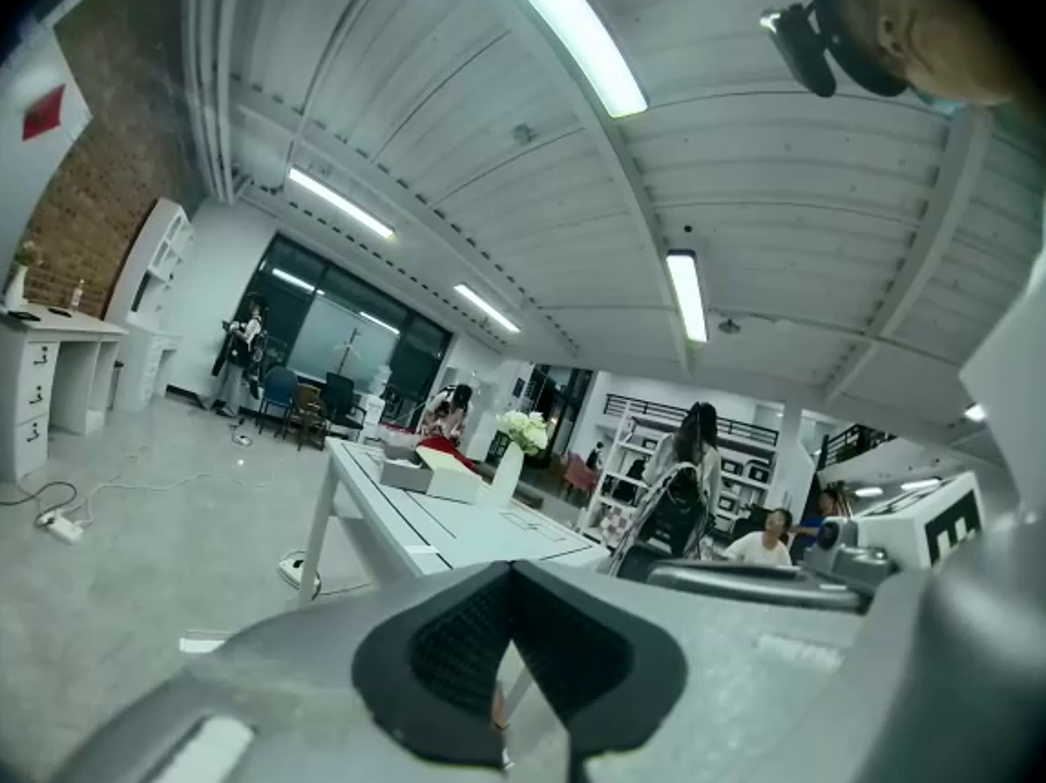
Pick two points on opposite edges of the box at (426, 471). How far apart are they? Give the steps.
Physical span ≈ 26.3 cm
Edges: (382, 462), (482, 483)
Apparent span = √((482 − 382)² + (483 − 462)²) = 102 px
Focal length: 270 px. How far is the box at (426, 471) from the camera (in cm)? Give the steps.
Depth = focal length × physical span / apparent span = 270 × 26.3 / 102 = 69.6 cm
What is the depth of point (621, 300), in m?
2.78
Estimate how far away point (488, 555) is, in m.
0.47
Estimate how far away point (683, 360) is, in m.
3.07
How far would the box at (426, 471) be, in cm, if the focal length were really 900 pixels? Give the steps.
Depth = focal length × physical span / apparent span = 900 × 26.3 / 102 = 232.1 cm
